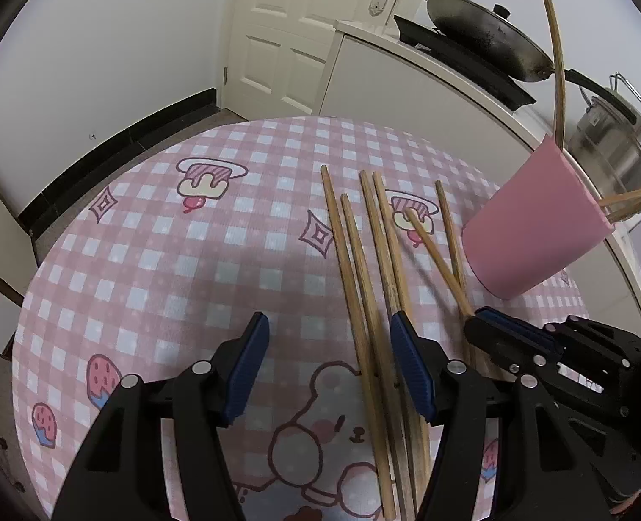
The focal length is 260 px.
1. Tell me the distance from the viewpoint to the pink checked tablecloth at pixel (157,253). In m, please. A rough figure will do. Leave out the unit.
0.13
2. what is distance between the pink cup at pixel (536,227) and the pink checked tablecloth at pixel (157,253)
In m, please. A rough figure will do. Leave out the unit.
0.23
3. Tell which is farther away: the white door at pixel (281,44) or the white counter at pixel (412,70).
white door
